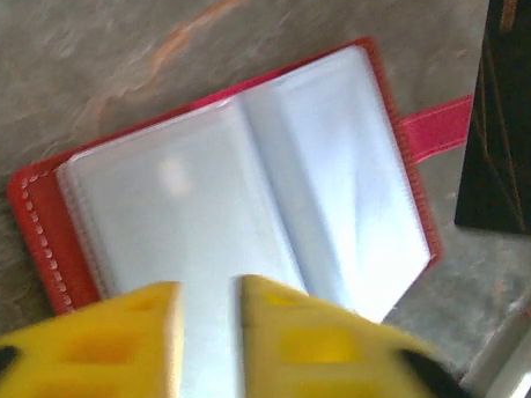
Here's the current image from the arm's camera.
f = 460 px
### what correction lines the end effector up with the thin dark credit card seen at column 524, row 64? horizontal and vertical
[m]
right 0.075 and up 0.040

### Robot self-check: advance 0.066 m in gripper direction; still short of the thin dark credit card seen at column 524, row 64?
no

